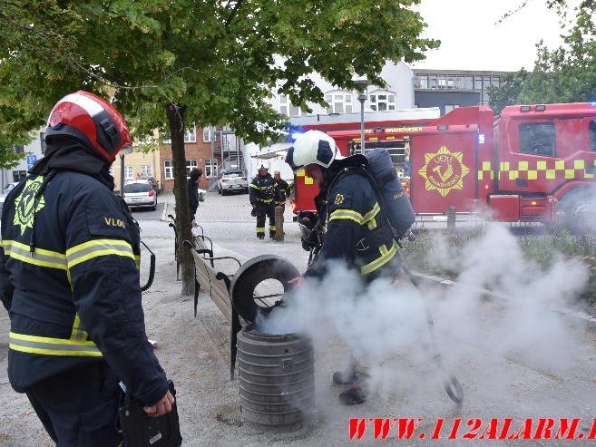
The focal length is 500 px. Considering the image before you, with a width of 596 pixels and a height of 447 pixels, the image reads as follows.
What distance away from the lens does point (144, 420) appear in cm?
186

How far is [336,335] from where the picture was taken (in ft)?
13.5

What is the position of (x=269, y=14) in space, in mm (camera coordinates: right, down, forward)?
(-324, -2410, 5779)

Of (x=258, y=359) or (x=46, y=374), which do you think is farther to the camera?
(x=258, y=359)

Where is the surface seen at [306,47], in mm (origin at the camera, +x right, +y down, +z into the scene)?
(95, -2018, 5730)

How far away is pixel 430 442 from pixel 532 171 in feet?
31.3

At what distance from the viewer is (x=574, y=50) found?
1094 inches

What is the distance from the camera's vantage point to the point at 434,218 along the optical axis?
13.5 metres

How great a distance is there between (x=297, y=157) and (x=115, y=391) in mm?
2119

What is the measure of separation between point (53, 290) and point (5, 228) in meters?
0.41

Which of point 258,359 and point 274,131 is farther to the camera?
point 274,131

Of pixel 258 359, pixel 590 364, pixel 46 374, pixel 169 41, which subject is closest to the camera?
pixel 46 374

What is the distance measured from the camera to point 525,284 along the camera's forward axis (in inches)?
234

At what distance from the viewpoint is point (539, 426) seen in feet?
10.5

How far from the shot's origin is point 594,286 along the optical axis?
532cm

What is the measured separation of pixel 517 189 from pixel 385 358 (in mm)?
8430

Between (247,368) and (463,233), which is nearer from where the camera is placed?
(247,368)

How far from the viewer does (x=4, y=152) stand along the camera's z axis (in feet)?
58.7

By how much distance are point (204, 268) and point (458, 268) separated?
361 centimetres

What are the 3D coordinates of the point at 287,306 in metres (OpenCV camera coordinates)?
(-0.08, 0.60, 3.58)

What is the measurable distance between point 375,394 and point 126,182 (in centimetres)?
2791

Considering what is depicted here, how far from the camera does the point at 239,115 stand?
6.98 m

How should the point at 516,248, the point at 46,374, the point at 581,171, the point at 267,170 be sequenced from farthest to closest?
the point at 267,170 > the point at 581,171 > the point at 516,248 > the point at 46,374
